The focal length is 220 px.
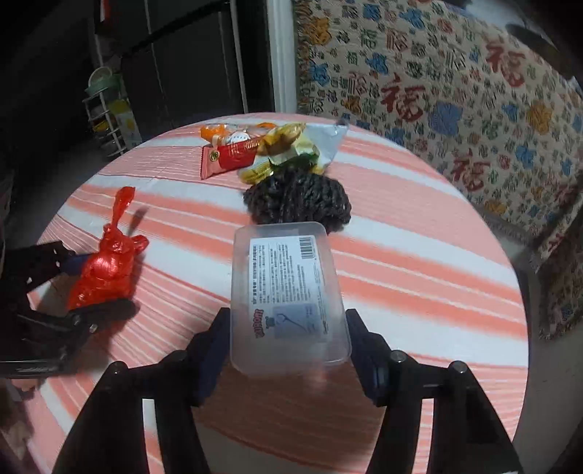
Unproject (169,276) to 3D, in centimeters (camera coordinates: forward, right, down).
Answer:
(17.1, -10.0, 2.0)

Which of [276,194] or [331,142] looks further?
[331,142]

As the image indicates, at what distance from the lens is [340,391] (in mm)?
118

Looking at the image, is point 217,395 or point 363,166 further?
point 363,166

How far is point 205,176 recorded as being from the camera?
237 millimetres

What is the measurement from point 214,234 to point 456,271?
0.225 metres

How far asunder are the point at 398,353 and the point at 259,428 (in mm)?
96

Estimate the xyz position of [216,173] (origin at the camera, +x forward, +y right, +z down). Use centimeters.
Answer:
(24.5, -8.5, -9.4)

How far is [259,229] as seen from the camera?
128 millimetres

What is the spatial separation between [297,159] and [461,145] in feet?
1.799

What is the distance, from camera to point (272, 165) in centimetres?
18.0

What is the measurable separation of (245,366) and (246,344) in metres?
0.011

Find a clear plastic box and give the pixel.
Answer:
[288,295]

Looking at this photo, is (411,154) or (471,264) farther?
(411,154)

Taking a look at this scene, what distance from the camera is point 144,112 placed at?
85.6 centimetres

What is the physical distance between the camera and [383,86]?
410 millimetres

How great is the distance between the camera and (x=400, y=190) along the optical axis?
226 millimetres

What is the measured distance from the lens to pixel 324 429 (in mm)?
104
